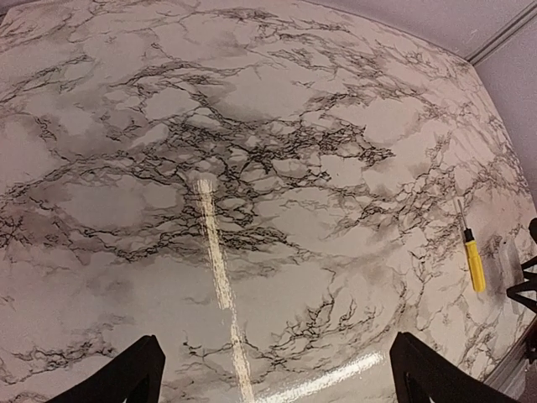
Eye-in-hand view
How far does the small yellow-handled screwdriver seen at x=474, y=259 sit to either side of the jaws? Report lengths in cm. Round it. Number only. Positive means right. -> +30
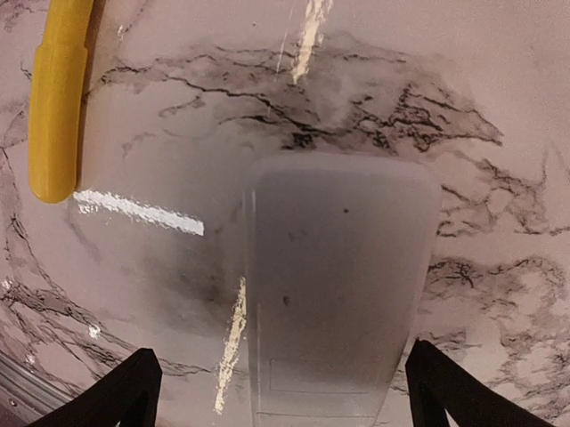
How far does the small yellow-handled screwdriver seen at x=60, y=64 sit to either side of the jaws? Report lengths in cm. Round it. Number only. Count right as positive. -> -7
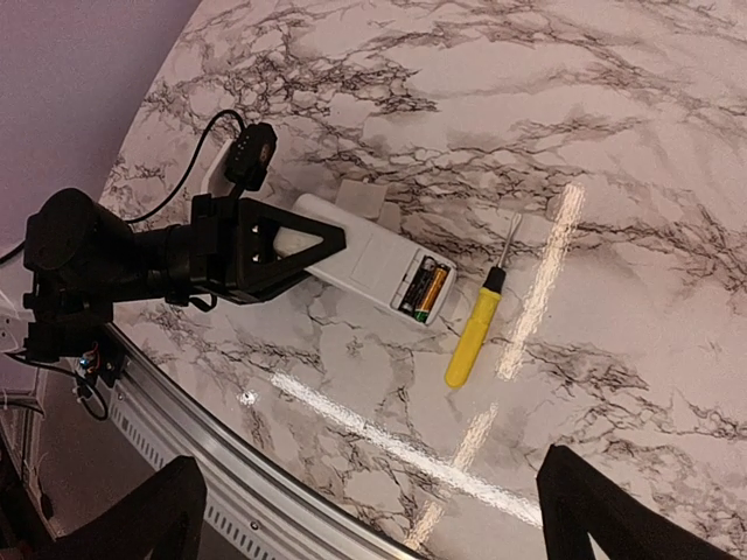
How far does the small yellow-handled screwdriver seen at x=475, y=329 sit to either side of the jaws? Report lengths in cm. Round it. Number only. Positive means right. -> +8
